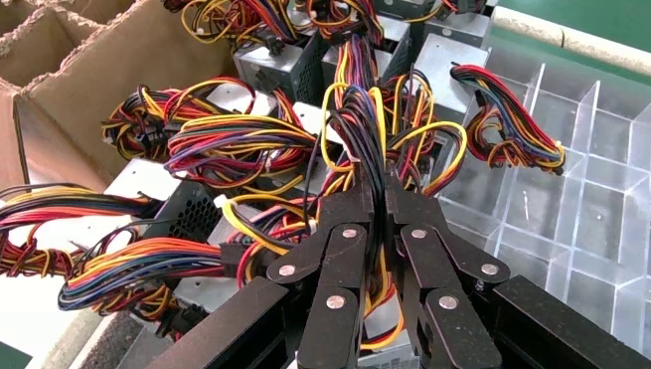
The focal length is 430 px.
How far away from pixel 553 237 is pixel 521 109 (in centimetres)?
18.6

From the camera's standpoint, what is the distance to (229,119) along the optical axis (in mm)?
316

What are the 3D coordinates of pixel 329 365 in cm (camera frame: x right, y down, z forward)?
(0.1, 3.1, 7.6)

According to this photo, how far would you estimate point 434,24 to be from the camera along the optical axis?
45.8 centimetres

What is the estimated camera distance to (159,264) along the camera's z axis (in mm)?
288

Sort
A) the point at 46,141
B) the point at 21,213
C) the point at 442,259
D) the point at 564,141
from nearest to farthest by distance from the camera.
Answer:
the point at 442,259, the point at 21,213, the point at 46,141, the point at 564,141

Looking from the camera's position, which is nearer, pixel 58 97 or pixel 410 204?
pixel 410 204

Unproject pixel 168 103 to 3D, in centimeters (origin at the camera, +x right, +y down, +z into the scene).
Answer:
(-12.1, -6.2, 33.9)

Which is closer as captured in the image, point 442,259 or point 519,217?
point 442,259

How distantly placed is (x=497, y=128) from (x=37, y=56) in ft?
1.640

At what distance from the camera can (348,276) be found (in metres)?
0.099

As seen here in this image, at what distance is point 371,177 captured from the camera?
0.146 metres

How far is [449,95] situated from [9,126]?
0.389 meters

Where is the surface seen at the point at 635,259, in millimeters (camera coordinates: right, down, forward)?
(341, 82, 459)

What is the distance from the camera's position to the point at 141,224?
1.076 ft

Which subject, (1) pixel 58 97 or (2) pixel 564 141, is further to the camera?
(2) pixel 564 141

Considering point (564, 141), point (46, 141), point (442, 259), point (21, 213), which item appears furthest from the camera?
point (564, 141)

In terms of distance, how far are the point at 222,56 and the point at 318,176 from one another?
0.253 metres

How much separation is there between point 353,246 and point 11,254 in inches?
13.98

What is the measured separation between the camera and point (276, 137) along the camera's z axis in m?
0.313

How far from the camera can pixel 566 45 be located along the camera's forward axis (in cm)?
56.4

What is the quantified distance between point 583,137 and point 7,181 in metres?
0.637

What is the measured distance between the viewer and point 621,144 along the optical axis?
0.557 meters
